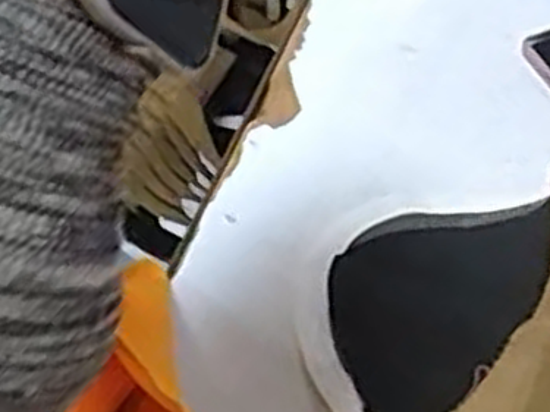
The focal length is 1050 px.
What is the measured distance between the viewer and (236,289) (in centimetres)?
62.2

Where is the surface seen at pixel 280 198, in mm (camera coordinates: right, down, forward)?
(4, -5, 658)

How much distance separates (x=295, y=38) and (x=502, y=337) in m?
0.299

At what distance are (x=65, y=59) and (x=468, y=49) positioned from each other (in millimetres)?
570

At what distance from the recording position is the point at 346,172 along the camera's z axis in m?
0.667

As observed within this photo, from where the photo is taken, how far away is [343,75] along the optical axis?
0.730m

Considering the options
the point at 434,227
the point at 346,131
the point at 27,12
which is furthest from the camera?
the point at 346,131

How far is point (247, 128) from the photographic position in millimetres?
698

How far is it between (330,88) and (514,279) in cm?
20.8

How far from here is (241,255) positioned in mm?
634

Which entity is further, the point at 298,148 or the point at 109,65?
the point at 298,148

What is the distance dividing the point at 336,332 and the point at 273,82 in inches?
8.54

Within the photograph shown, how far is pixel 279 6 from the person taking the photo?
1.741 m

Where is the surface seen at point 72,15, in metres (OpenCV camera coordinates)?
(-0.043, -0.040, 0.219)

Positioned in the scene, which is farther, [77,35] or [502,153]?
[502,153]

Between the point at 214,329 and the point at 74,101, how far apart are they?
0.397 metres

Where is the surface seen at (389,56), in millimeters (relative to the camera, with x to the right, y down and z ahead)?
(82, -107, 747)

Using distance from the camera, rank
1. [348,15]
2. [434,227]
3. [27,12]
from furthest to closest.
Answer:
1. [348,15]
2. [434,227]
3. [27,12]

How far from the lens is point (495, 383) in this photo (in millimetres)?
522

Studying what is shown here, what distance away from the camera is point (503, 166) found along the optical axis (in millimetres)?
669

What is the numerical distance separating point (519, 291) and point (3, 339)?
404 mm

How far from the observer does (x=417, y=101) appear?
0.717 metres
